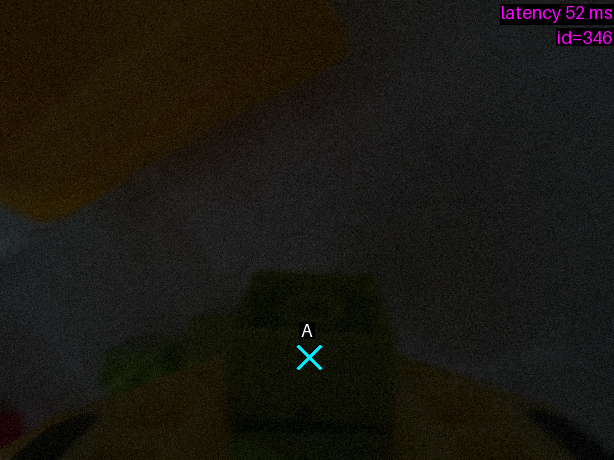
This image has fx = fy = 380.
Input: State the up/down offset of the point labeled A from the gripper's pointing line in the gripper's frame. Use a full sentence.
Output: To bring the jaws onto the point labeled A vertically in the wrist view, the gripper should travel 2.3 cm up.
